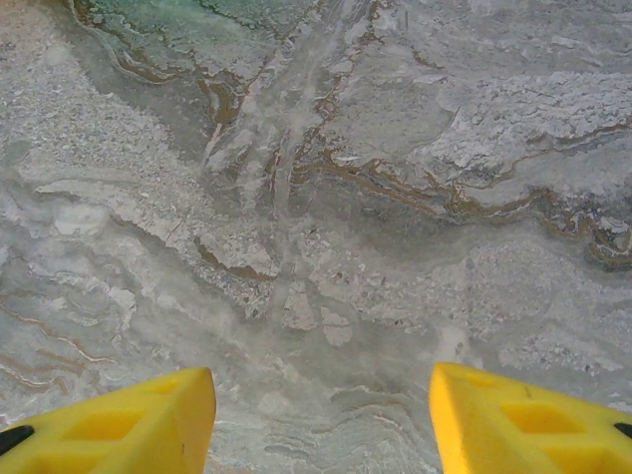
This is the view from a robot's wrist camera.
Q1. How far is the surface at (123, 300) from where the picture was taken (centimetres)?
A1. I'd say 16.6 cm.

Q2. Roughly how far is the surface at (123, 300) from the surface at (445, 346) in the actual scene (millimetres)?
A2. That's roughly 136 mm.

